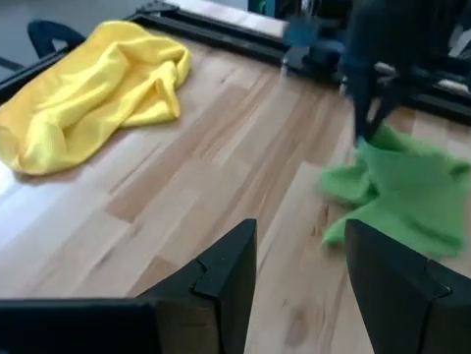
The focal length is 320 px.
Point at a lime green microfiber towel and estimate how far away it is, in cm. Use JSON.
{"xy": [404, 185], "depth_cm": 38.0}
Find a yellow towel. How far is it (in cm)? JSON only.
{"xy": [103, 91], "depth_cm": 43.6}
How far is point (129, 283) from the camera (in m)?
0.298
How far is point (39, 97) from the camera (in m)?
0.435
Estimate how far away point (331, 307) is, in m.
0.305
